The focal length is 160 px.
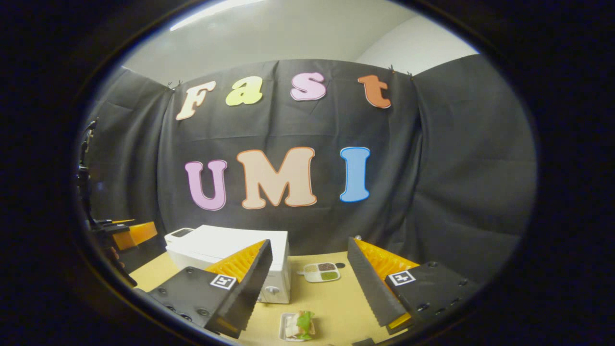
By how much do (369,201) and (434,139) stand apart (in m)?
0.54

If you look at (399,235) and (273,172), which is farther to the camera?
(399,235)

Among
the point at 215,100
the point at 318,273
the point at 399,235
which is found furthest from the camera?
the point at 399,235

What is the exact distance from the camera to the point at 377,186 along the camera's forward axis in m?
0.72

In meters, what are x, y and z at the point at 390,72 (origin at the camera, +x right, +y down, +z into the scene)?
(0.555, -0.792, 0.677)

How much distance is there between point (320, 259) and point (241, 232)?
0.43 meters

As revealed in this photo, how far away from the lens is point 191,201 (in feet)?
2.24

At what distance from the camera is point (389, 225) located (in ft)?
2.48

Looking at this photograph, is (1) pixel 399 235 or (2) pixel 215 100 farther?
(1) pixel 399 235

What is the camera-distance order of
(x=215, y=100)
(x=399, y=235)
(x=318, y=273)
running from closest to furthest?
(x=318, y=273) → (x=215, y=100) → (x=399, y=235)

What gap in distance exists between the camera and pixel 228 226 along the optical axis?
2.306 ft

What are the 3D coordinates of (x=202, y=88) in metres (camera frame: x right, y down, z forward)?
(-0.640, -0.618, 0.622)

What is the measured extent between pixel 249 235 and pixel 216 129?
604 mm

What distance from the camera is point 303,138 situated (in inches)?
26.66

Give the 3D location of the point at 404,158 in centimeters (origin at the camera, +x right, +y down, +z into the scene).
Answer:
(52.0, -11.2, 69.9)

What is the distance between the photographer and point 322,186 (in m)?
0.71

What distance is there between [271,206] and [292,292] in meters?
0.46

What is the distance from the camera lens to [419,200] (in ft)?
2.25

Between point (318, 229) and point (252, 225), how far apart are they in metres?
0.34

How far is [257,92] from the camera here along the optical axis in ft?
2.16

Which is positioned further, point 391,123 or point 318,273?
point 391,123

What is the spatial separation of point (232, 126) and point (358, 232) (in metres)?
0.90

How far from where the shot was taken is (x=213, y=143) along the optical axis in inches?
26.28
